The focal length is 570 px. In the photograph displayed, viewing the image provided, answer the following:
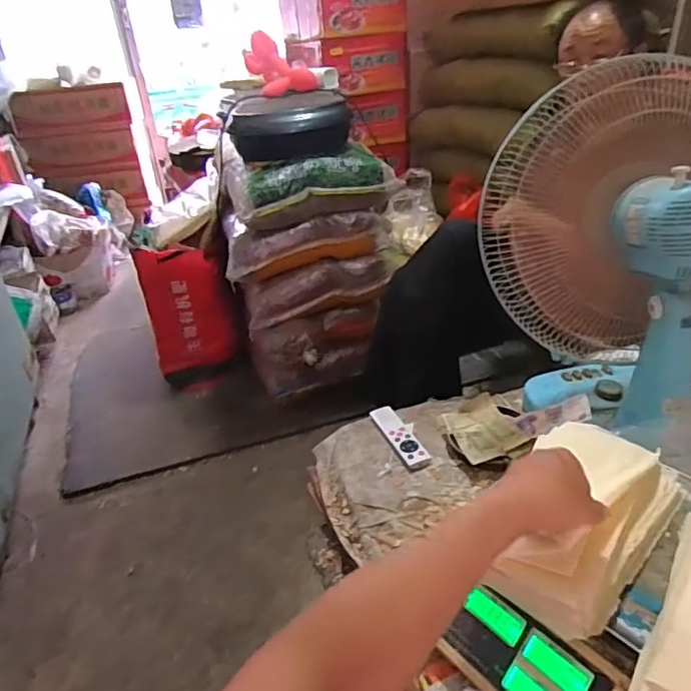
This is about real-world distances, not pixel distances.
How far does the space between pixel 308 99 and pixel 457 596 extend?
1538mm

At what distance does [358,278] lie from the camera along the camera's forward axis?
5.276 feet

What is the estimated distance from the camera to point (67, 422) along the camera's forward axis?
1857 mm

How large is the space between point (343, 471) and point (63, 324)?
2.09m

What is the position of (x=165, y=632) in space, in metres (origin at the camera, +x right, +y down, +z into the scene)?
(-0.375, 0.599, 1.181)

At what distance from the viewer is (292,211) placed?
150.8 cm

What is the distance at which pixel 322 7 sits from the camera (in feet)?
6.50

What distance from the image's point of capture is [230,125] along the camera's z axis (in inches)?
58.09

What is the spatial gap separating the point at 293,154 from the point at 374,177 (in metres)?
0.25

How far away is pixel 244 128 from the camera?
149.6 cm

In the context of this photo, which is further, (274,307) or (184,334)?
(184,334)

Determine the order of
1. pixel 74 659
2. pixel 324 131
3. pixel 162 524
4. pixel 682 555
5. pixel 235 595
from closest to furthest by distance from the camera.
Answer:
1. pixel 682 555
2. pixel 74 659
3. pixel 235 595
4. pixel 162 524
5. pixel 324 131

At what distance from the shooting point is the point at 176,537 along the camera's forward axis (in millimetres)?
1400

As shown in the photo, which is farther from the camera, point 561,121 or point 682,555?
point 561,121

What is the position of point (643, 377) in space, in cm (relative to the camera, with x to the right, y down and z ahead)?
(39.9, 4.2, 75.8)

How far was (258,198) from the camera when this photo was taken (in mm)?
1420

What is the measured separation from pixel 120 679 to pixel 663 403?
1111 millimetres

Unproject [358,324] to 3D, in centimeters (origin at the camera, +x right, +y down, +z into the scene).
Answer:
(3.8, -6.2, 172.0)

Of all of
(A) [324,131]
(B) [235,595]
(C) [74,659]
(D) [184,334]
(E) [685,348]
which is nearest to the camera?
(E) [685,348]

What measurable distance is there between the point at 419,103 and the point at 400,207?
481 mm

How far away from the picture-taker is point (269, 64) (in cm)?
171.8

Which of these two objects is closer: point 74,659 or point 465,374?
point 74,659

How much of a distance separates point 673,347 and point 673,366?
0.087ft
